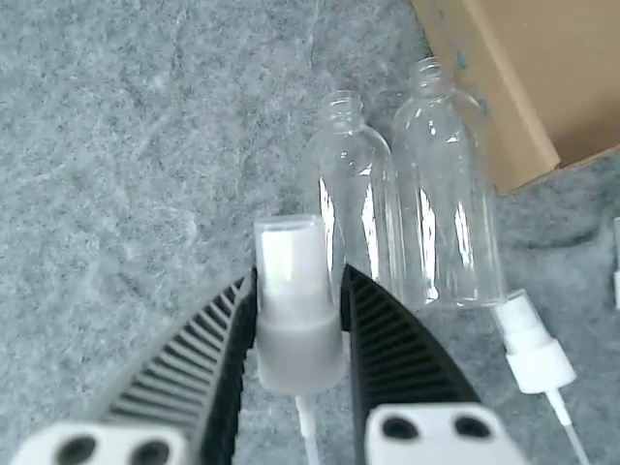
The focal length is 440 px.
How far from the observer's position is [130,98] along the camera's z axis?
230mm

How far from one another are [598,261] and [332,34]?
6.34 inches

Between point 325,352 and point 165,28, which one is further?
point 165,28

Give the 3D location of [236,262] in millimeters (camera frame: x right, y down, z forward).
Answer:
(-35, 13, 210)

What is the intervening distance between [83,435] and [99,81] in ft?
0.69

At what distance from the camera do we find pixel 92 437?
7.2cm

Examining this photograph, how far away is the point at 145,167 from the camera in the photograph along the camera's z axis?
0.22 meters

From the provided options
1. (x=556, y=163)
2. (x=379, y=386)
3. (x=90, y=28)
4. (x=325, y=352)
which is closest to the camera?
(x=379, y=386)

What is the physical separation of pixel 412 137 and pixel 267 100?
0.07 m

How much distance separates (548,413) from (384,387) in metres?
0.14

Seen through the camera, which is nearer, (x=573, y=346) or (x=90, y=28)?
(x=573, y=346)

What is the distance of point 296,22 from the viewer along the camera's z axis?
0.22 meters

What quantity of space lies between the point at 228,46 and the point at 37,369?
0.19 m

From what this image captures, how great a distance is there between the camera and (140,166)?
0.22 m

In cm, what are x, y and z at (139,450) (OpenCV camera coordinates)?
(-2.7, 3.5, 7.1)

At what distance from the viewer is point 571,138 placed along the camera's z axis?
0.20 m

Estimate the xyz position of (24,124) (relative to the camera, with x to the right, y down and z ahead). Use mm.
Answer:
(-153, -60, 236)

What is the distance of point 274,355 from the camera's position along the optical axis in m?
0.12

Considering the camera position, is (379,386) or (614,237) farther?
(614,237)

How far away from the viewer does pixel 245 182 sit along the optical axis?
0.704 ft

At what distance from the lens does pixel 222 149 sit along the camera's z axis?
218 mm

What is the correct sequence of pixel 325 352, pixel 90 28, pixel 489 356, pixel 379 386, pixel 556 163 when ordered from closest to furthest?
pixel 379 386
pixel 325 352
pixel 556 163
pixel 489 356
pixel 90 28

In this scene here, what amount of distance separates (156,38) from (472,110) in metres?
0.17
